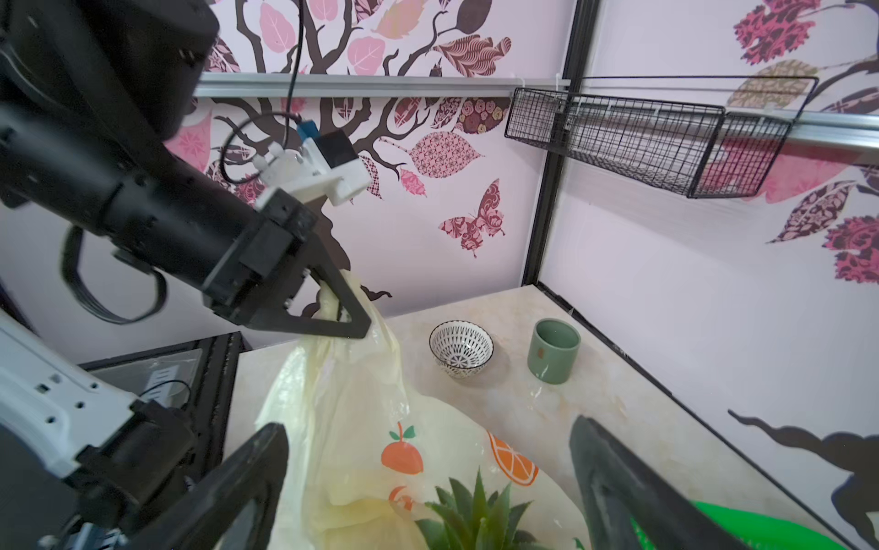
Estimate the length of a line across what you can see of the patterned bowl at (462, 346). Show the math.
True size ≈ 10.6 cm
Edge pixels: (437, 360), (487, 333)
Size in the image = √((487 - 437)² + (360 - 333)²) = 57 px
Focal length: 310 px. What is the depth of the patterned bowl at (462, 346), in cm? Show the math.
Distance = focal length · true size / size in the image = 310 · 10.6 / 57 = 57.6 cm
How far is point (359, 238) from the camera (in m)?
0.655
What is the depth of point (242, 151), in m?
0.516
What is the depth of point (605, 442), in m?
0.081
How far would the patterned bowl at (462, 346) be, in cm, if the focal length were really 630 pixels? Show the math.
Distance = focal length · true size / size in the image = 630 · 10.6 / 57 = 117.2 cm
